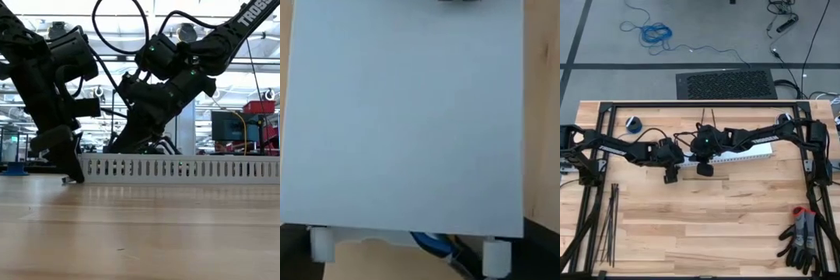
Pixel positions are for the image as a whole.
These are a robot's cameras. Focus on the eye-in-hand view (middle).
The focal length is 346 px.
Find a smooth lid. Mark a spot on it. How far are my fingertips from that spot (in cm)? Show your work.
Where the fingertips would meet: pixel (412, 225), depth: about 11.0 cm
Smooth lid: pixel (403, 97), depth: about 7.8 cm
Ahead = object depth - fingertip depth = 7.8 - 11.0 = -3.2 cm
Right of the fingertips: about -0.5 cm
Down from the fingertips: about -3.4 cm
Total distance = sqrt(ahead^2 + right^2 + down^2) = sqrt((-3.2)^2 + (-0.5)^2 + (-3.4)^2) = 4.7 cm
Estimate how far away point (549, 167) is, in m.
0.105
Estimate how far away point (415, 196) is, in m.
0.076
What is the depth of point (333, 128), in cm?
7.9
